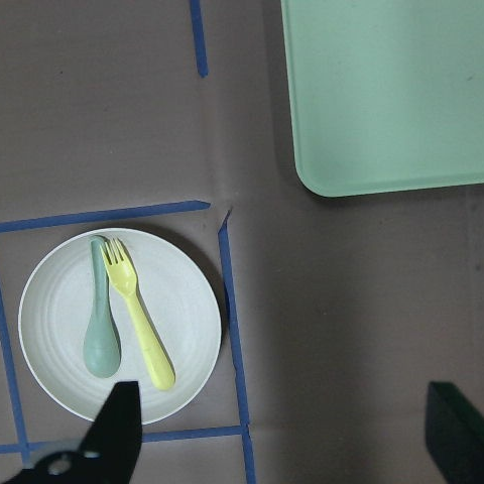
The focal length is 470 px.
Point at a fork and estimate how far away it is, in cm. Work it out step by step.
Position in the image: (121, 271)
Edge pixels: (107, 241), (169, 388)
Size in pixels = √((169 - 107)² + (388 - 241)²) = 160 px
True size ≈ 16.1 cm
Distance from the camera = focal length · true size / size in pixels = 470 · 16.1 / 160 = 47.3 cm
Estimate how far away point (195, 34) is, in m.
0.441
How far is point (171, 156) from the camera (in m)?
0.455
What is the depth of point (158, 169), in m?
0.457
